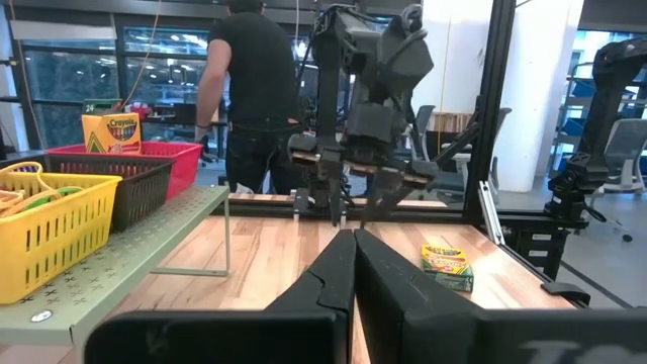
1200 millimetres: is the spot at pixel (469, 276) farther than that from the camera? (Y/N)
N
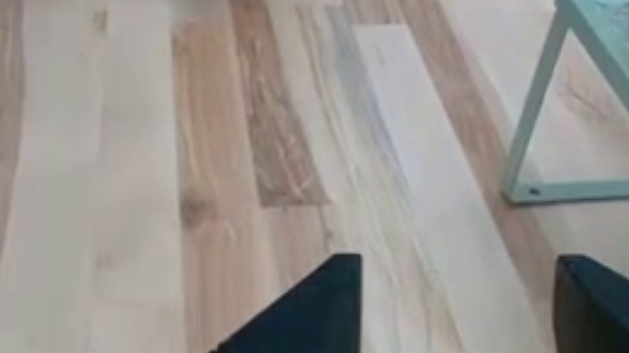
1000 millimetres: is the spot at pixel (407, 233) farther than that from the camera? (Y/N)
N
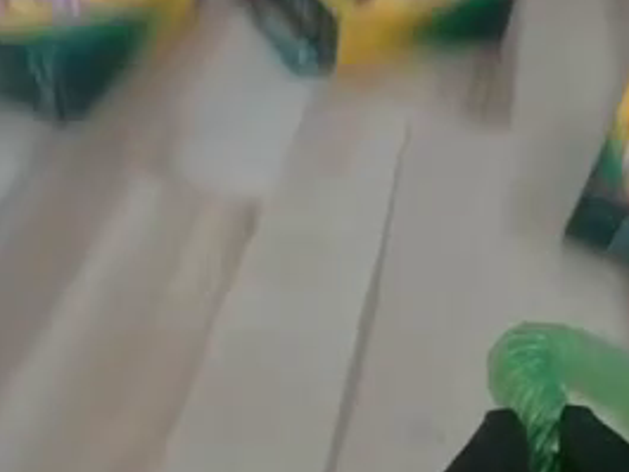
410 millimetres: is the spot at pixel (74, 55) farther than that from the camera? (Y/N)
N
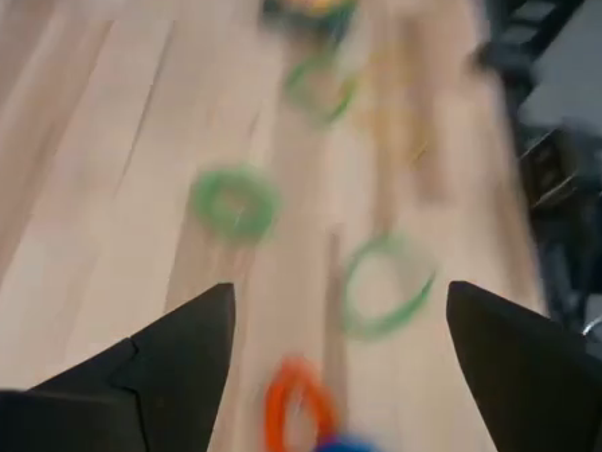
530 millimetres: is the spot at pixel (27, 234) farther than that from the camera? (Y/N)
N
